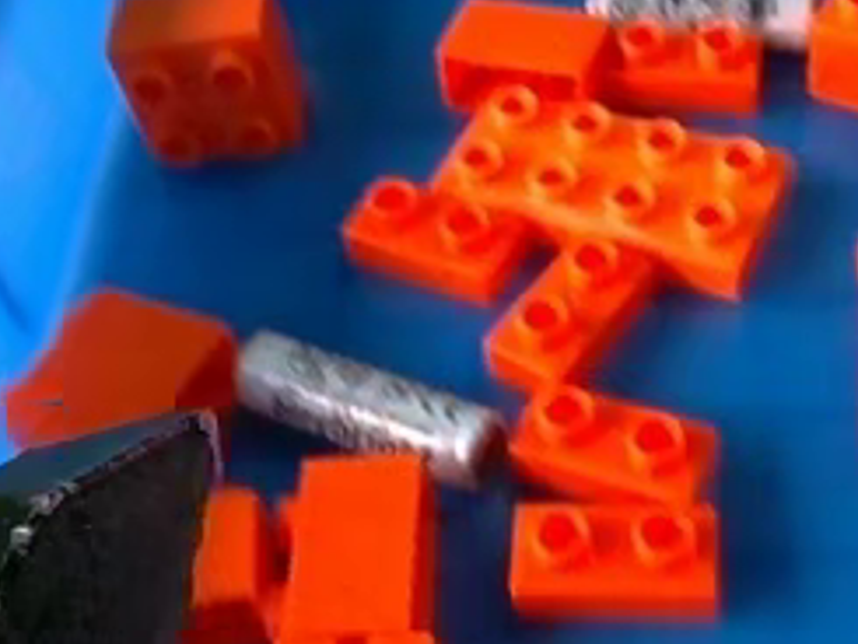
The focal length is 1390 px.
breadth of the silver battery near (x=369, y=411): 14 mm.
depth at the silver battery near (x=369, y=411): 217 mm.
